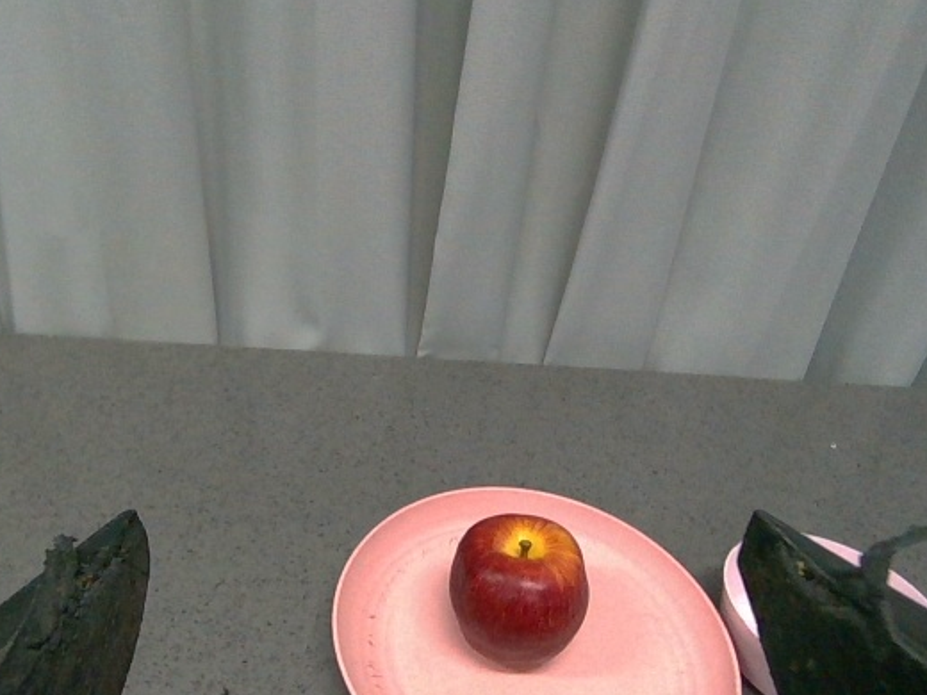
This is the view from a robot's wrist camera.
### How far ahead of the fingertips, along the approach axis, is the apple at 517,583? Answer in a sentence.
Looking down the gripper's axis, the fingertips are behind the apple at 517,583 by 191 millimeters.

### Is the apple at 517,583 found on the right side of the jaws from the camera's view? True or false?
true

